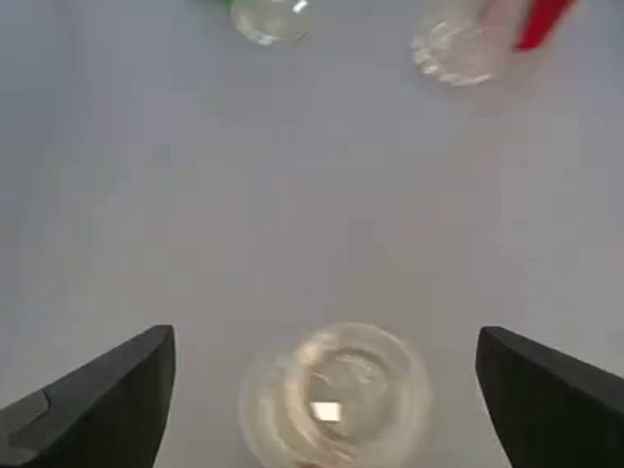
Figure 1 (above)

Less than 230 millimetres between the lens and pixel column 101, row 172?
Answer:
no
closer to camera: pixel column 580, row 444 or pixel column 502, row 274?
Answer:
pixel column 580, row 444
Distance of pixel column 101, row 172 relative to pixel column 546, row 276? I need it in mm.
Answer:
around 294 millimetres
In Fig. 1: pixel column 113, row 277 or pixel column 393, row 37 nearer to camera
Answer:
pixel column 113, row 277
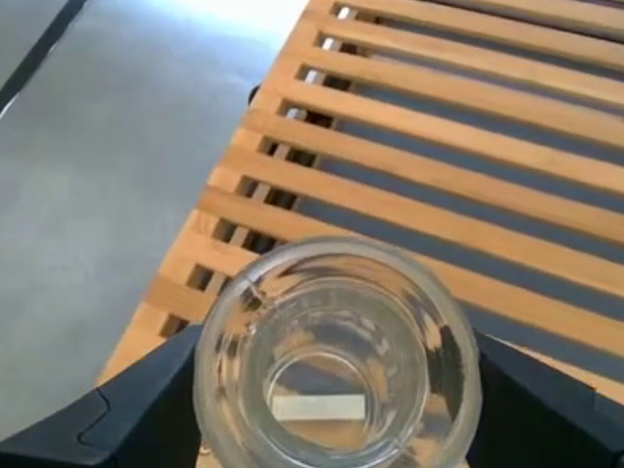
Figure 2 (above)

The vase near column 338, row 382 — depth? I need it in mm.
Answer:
around 94 millimetres
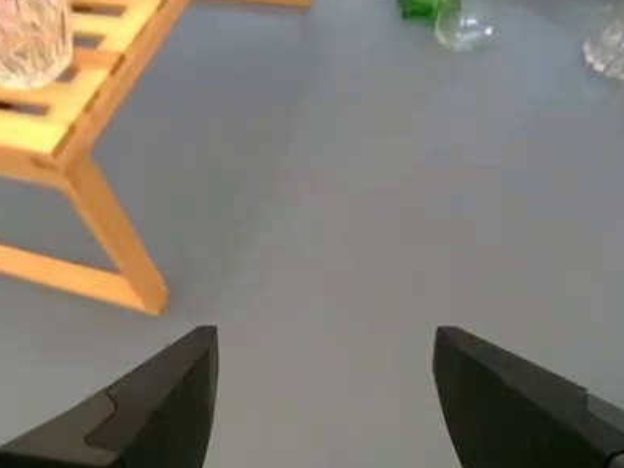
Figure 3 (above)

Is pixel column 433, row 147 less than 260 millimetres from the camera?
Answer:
no
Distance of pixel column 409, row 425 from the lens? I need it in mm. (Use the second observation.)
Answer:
around 87 millimetres
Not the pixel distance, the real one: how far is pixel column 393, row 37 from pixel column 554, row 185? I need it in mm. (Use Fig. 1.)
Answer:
around 158 millimetres
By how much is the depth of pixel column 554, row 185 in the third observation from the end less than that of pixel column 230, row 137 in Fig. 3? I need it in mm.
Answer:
86 millimetres
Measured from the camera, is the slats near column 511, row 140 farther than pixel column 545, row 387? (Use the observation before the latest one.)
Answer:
yes
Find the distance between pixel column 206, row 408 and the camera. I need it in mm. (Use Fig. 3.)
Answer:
around 91 millimetres
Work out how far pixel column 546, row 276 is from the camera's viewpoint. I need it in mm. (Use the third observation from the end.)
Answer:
around 341 millimetres
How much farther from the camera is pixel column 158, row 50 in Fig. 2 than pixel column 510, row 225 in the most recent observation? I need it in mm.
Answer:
1261 millimetres
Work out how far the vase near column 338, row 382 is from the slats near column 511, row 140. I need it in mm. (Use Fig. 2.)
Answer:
around 213 millimetres
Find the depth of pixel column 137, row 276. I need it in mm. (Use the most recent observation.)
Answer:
around 317 millimetres
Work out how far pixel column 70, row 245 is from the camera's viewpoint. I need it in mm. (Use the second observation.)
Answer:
around 1336 millimetres
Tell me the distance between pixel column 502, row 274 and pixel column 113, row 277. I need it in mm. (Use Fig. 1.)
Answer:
around 242 millimetres
